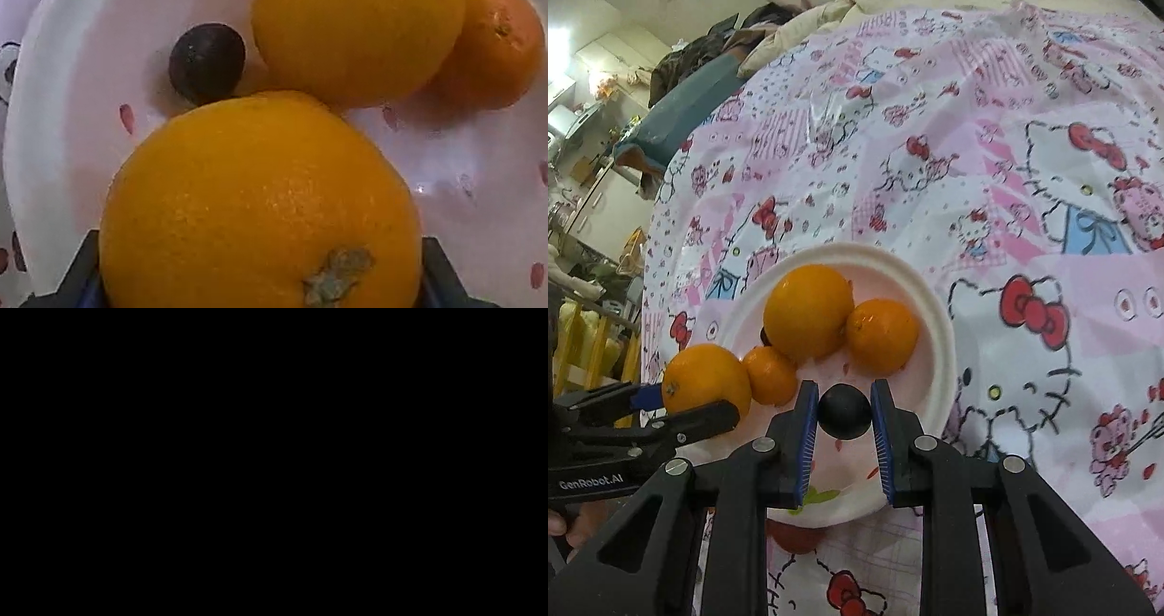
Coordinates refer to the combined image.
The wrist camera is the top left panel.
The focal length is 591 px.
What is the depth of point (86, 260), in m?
0.100
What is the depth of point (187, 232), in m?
0.087
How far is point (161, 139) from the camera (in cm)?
10.1
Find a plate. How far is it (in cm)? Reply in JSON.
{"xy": [67, 78], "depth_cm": 15.1}
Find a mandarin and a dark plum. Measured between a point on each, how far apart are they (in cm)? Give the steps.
Mandarin: at (498, 45), depth ~ 17.4 cm
Dark plum: at (207, 62), depth ~ 16.6 cm
Gap in the image plane ~ 8.9 cm
Depth gap = 17.4 - 16.6 = 0.8 cm
Distance = sqrt(gap in the image plane**2 + depth gap**2) = sqrt(8.9**2 + 0.8**2) = 8.9 cm
